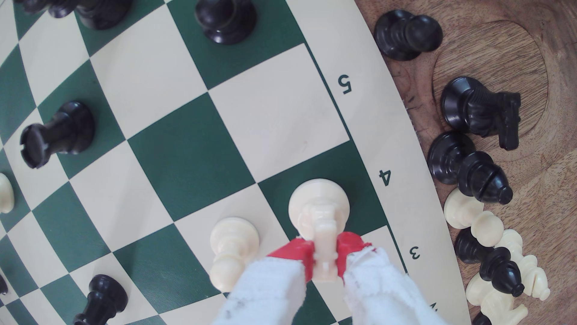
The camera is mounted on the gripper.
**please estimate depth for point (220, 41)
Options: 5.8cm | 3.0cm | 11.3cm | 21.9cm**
11.3cm

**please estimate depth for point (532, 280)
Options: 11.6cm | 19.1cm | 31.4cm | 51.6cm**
11.6cm

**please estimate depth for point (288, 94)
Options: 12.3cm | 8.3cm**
12.3cm

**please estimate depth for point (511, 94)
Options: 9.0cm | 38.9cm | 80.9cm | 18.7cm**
9.0cm

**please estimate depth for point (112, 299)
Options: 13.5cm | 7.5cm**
13.5cm

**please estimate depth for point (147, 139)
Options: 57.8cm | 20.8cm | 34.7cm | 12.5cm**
12.5cm

